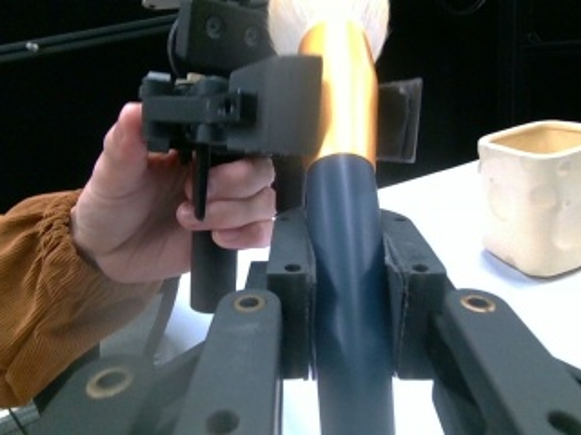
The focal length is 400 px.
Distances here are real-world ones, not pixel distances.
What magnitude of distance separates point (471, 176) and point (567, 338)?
0.33 meters

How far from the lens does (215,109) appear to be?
0.11 m

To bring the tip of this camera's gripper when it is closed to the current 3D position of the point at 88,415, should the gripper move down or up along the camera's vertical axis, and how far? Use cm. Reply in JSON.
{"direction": "down", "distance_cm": 1.8}

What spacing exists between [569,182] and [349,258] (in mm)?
275

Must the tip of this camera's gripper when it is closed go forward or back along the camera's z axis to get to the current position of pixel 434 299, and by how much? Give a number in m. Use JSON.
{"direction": "back", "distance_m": 0.041}

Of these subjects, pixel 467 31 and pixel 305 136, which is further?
pixel 467 31

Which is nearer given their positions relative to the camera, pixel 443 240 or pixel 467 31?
pixel 443 240

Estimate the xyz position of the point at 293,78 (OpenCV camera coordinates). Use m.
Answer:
(0.001, -0.033, 0.093)

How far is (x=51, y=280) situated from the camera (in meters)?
0.23

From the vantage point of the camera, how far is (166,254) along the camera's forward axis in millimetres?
231

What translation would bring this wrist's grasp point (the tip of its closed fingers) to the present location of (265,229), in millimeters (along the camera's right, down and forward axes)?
(-25, 0, 88)

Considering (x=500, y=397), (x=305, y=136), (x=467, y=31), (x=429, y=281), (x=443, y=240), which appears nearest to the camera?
(x=500, y=397)

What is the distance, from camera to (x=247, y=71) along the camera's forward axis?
0.349 ft

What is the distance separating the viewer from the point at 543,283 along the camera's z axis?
0.31 meters

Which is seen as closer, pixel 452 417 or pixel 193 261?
pixel 452 417

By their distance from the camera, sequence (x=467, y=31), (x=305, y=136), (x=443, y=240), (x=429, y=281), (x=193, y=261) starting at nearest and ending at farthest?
(x=429, y=281)
(x=305, y=136)
(x=193, y=261)
(x=443, y=240)
(x=467, y=31)

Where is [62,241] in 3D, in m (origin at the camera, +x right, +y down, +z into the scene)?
(-0.129, 0.014, 0.227)

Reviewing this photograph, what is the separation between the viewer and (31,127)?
40.91 inches

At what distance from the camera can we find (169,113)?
0.13 m

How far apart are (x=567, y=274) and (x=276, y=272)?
1.095 feet

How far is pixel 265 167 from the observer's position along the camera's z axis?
0.19m

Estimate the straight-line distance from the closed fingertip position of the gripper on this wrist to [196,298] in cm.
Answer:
12.5

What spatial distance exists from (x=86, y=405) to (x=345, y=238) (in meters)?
0.05

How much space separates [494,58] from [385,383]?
119.7 centimetres

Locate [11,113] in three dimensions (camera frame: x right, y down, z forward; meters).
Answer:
(-0.707, -0.265, 1.019)

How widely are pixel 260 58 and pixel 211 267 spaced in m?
0.11

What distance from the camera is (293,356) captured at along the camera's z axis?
7.5cm
